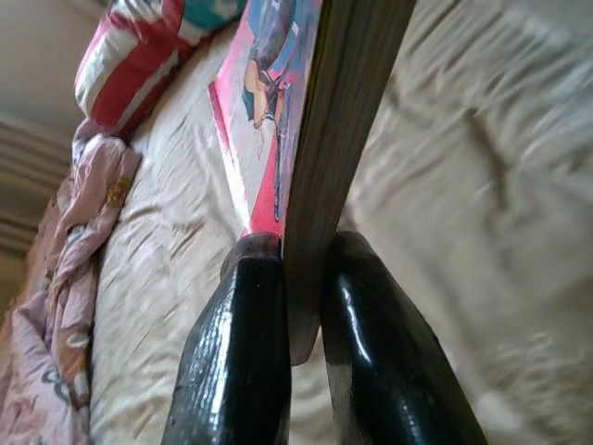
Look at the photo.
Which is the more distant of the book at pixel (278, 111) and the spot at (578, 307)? The spot at (578, 307), it's more distant.
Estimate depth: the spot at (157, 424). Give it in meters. The depth is 0.463 m.
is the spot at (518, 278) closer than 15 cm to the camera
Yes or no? no
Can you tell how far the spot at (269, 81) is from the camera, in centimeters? I'd estimate 13.5 cm.
